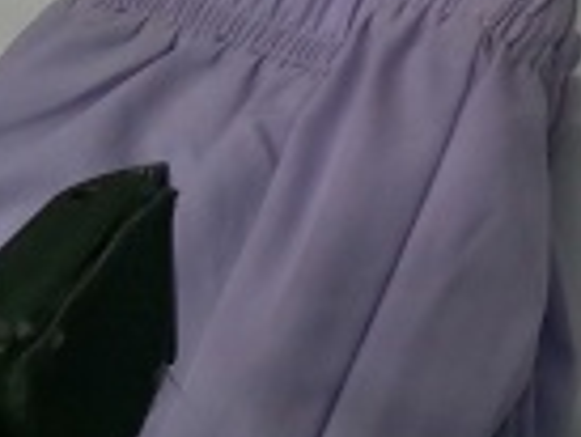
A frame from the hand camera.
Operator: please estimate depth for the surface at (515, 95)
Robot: Approximately 13 cm.
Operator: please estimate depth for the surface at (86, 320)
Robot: Approximately 8 cm.
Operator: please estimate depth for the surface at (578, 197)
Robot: Approximately 17 cm.
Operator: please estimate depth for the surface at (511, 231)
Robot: Approximately 12 cm.
